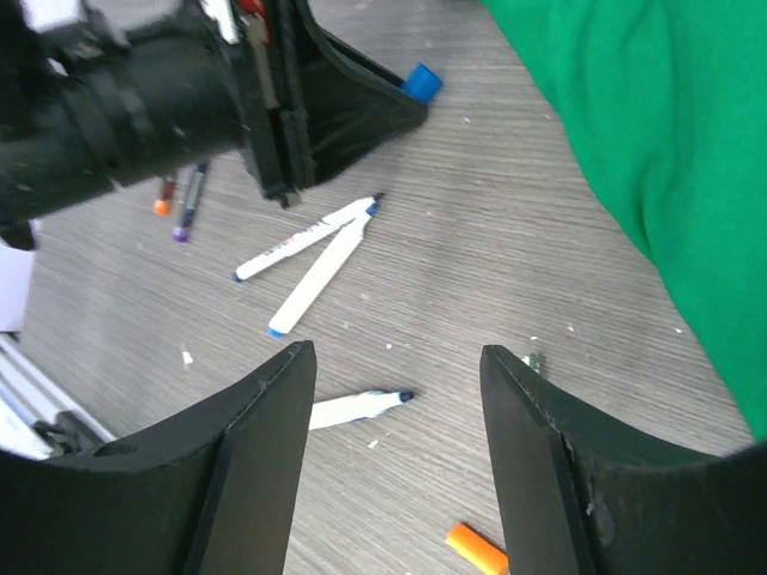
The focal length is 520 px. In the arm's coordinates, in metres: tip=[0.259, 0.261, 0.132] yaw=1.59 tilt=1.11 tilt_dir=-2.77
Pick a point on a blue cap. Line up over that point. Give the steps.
Blue cap: at (423, 83)
Where the gripper would land: (542, 356)
Offset right in the picture ≈ -0.053 m
Offset up in the picture ≈ 0.146 m
Picture right, in the arm's axes = (cos(yaw), sin(yaw)) = (cos(1.59), sin(1.59)) = (-0.019, 1.000)
Picture up, in the arm's axes = (-sin(yaw), cos(yaw)) = (-1.000, -0.019)
Move = offset right × picture right + offset up × picture up = -0.053 × (-0.019, 1.000) + 0.146 × (-1.000, -0.019) = (-0.145, -0.056) m
Target = tip + move = (0.259, 0.261) + (-0.145, -0.056) = (0.114, 0.205) m
Distance to move = √((-0.145)² + (-0.056)²) = 0.155 m
Lined up before the move (within 0.02 m)? 0.155 ≥ 0.02, so no
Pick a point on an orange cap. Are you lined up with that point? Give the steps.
Orange cap: at (476, 550)
Where the gripper would land: (542, 356)
Offset right in the picture ≈ -0.035 m
Offset up in the picture ≈ -0.093 m
Picture right, in the arm's axes = (cos(yaw), sin(yaw)) = (cos(1.59), sin(1.59)) = (-0.019, 1.000)
Picture up, in the arm's axes = (-sin(yaw), cos(yaw)) = (-1.000, -0.019)
Move = offset right × picture right + offset up × picture up = -0.035 × (-0.019, 1.000) + (-0.093) × (-1.000, -0.019) = (0.094, -0.033) m
Target = tip + move = (0.259, 0.261) + (0.094, -0.033) = (0.353, 0.228) m
Distance to move = √(0.094² + (-0.033)²) = 0.100 m
Lined up (within 0.02 m)? 0.100 ≥ 0.02, so no
